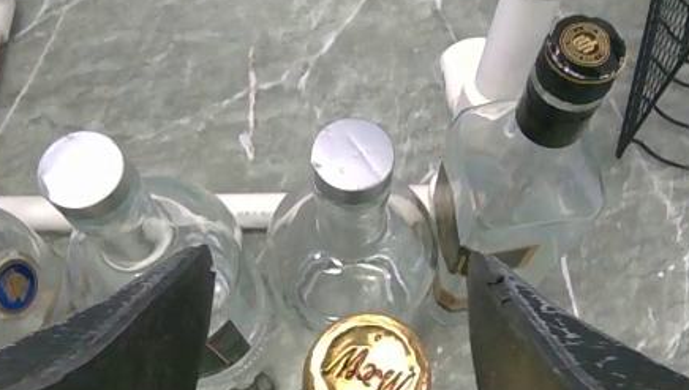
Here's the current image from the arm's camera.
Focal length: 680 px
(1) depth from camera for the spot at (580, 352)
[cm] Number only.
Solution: 8.9
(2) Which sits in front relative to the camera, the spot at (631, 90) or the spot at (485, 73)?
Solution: spot at (485, 73)
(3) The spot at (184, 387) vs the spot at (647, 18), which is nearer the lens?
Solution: spot at (184, 387)
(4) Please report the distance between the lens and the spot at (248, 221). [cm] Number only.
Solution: 49.2
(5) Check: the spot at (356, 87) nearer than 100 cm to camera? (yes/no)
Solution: Yes
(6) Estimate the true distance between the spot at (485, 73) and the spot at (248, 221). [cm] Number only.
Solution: 22.7
